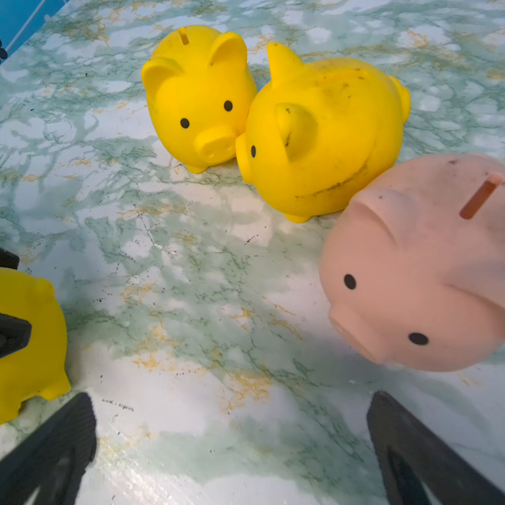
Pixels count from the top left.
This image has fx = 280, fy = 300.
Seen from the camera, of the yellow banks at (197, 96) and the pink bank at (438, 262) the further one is the yellow banks.
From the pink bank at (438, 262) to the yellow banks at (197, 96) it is 18.7 cm.
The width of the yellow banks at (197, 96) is 8.9 cm.
